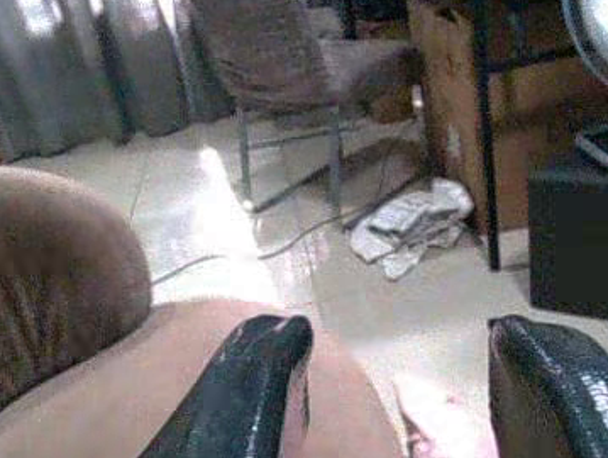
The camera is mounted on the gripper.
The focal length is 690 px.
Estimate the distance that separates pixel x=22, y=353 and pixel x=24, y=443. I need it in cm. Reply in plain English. Measured in 3D, the distance from pixel x=22, y=353 to pixel x=24, y=443 is 12.8 cm.
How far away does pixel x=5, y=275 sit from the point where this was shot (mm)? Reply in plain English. Pixel x=5, y=275 sits 818 mm from the camera.
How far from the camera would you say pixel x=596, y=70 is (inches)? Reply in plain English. In camera coordinates, pixel x=596, y=70 has a depth of 45.4 in.
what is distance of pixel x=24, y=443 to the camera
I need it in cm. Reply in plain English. From the lens, pixel x=24, y=443 is about 74.4 cm away.
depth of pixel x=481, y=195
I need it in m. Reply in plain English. The range from the camera to pixel x=481, y=195 is 1.541 m.
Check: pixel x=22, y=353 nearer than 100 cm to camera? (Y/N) Y
